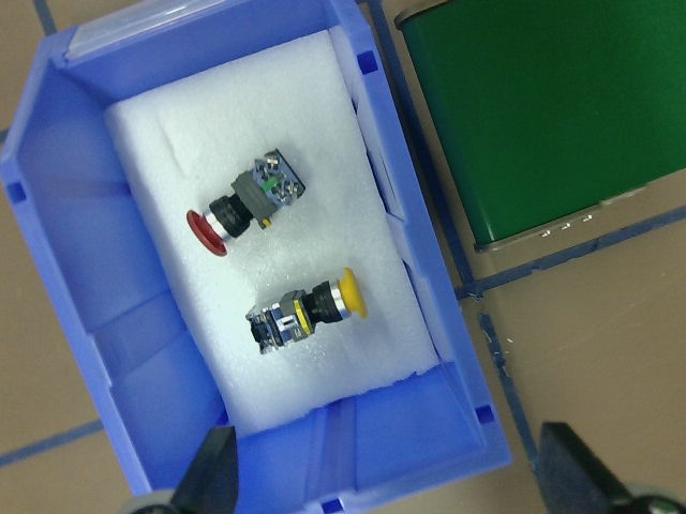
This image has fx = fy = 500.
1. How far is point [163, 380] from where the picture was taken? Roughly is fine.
32 centimeters
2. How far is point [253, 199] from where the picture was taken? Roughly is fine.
34 centimeters
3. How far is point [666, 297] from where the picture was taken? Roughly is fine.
39 centimeters
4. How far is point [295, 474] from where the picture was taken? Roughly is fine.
33 centimeters
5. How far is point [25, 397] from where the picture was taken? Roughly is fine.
41 centimeters
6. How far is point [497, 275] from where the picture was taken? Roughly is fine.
39 centimeters
